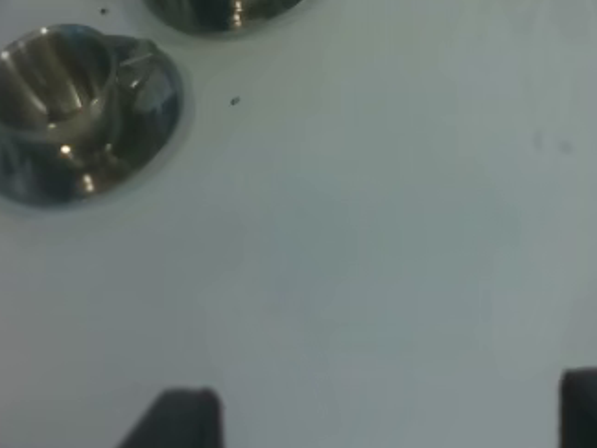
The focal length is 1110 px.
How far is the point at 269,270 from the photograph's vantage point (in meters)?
0.449

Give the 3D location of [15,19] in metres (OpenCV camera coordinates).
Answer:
(-0.145, -0.105, 0.573)

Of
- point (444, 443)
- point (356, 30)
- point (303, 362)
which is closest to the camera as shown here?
point (444, 443)

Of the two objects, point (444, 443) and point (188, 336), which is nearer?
point (444, 443)

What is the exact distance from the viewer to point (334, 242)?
1.477 ft

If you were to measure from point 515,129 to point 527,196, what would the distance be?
3.6 centimetres

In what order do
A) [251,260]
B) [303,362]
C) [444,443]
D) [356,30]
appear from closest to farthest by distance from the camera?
[444,443], [303,362], [251,260], [356,30]

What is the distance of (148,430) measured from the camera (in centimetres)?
10.7

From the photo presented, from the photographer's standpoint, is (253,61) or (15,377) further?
(253,61)

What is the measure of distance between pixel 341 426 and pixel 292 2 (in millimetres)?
222

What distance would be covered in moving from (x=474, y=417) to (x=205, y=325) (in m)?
0.112

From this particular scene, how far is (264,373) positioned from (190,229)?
79mm

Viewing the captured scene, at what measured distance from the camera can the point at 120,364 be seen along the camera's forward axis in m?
0.438

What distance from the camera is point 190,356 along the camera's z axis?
1.421ft

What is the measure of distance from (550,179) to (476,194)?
0.030 meters

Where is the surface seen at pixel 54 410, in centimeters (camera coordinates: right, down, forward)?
(-9.2, 7.0, 43.2)

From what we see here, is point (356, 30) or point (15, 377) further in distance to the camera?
point (356, 30)

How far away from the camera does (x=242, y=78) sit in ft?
1.689

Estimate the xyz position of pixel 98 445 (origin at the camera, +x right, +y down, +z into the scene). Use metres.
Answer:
(-0.073, 0.081, 0.419)

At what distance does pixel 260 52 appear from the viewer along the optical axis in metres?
0.523

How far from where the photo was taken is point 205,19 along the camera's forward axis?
53.4 cm

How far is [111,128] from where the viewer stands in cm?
47.9

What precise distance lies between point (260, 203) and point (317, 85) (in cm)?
6.8
